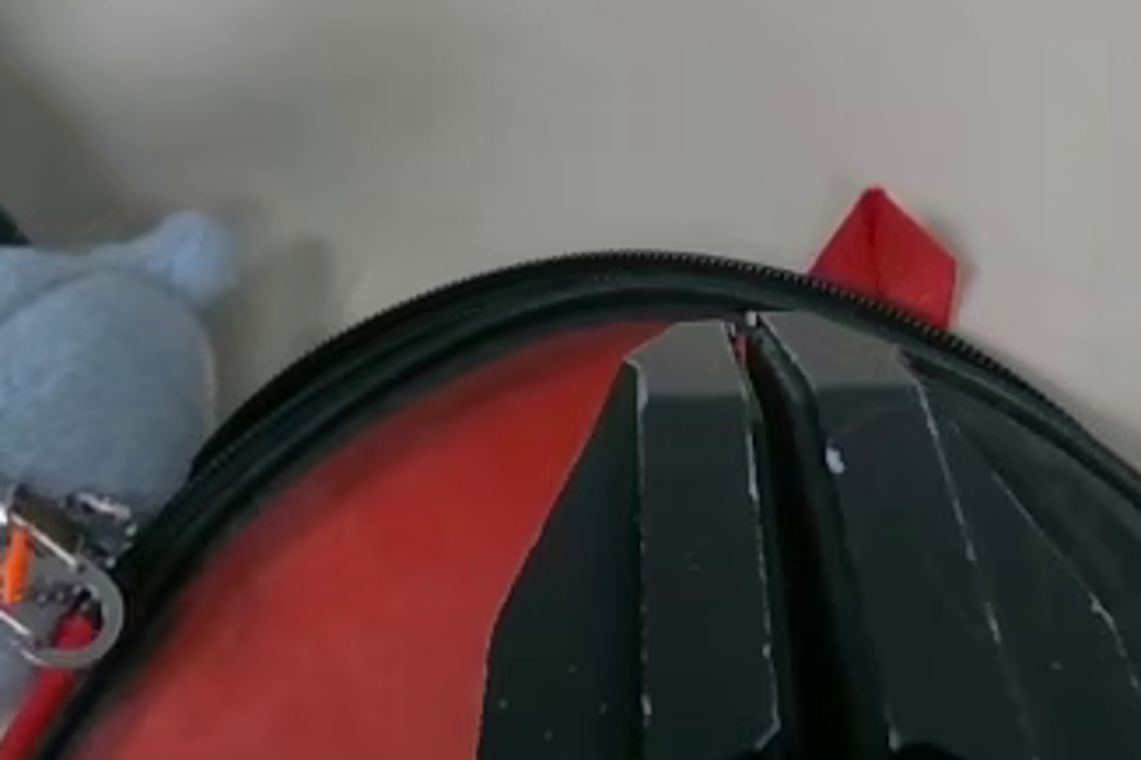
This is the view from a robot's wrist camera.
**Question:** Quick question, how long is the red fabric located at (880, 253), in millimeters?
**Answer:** It comes to about 22 millimeters.

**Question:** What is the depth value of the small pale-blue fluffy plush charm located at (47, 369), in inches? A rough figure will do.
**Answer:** Roughly 8 inches from the viewpoint.

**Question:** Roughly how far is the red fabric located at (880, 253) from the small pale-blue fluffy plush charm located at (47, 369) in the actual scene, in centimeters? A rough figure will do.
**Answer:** Looks like 13 centimeters.

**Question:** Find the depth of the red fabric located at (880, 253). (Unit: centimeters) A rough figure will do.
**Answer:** I'd say 23 centimeters.

